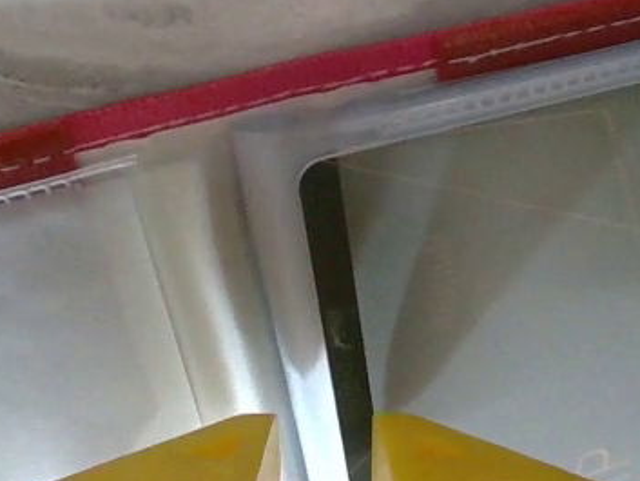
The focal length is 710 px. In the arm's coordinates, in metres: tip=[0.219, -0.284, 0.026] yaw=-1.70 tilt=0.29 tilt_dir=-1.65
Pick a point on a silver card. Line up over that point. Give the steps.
Silver card: pixel (526, 291)
Spot straight below the gripper: (316, 430)
Offset right in the picture ≈ 0.030 m
Offset up in the picture ≈ 0.018 m
Picture right, in the arm's axes = (cos(yaw), sin(yaw)) = (cos(-1.70), sin(-1.70)) = (-0.129, -0.992)
Picture up, in the arm's axes = (-sin(yaw), cos(yaw)) = (0.992, -0.129)
Move = offset right × picture right + offset up × picture up = 0.030 × (-0.129, -0.992) + 0.018 × (0.992, -0.129) = (0.014, -0.032) m
New position = tip + move = (0.219, -0.284) + (0.014, -0.032) = (0.233, -0.316) m
Length of the move = √(0.014² + (-0.032)²) = 0.035 m
Lined up before moving (within 0.02 m)? 0.035 ≥ 0.02, so no
